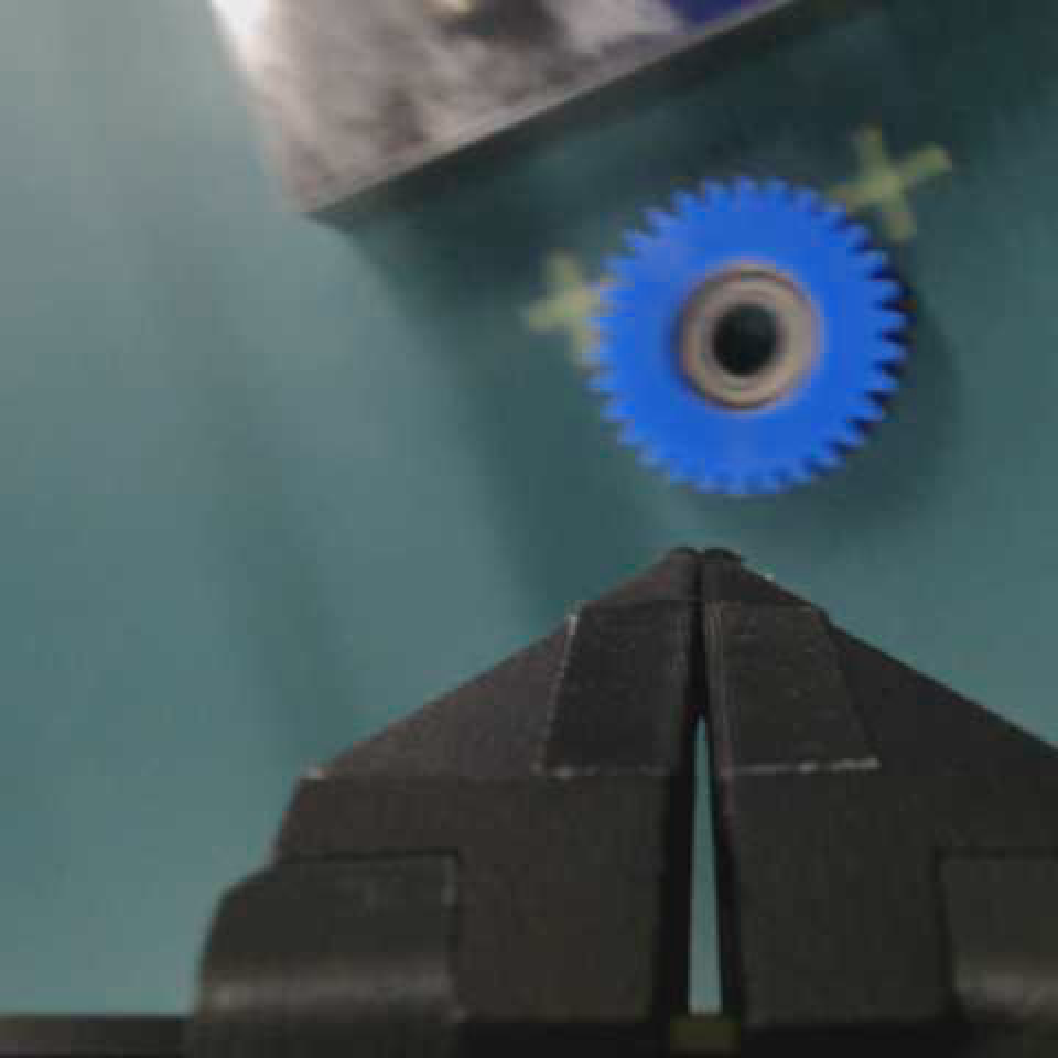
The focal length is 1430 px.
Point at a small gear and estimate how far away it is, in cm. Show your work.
Pixel: (752, 325)
Edges: (600, 326), (903, 349)
Apparent size = sqrt((903 - 600)^2 + (349 - 326)^2) = 304 px
Real size ≈ 6.1 cm
Depth = focal length * real size / apparent size = 1430 * 6.1 / 304 = 28.7 cm
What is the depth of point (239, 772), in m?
0.326
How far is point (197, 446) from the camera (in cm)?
32.3
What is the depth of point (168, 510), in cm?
32.5
